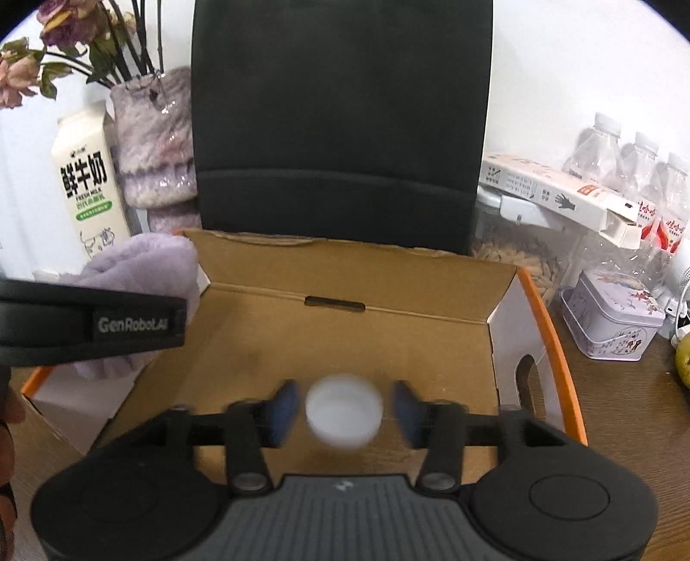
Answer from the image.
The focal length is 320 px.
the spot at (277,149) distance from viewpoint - 24.1cm.
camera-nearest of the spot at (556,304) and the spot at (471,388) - The spot at (471,388).
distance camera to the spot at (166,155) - 25.6cm.
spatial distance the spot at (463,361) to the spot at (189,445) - 23.5cm.
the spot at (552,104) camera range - 23.7cm.
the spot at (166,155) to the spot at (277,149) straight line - 12.3cm.
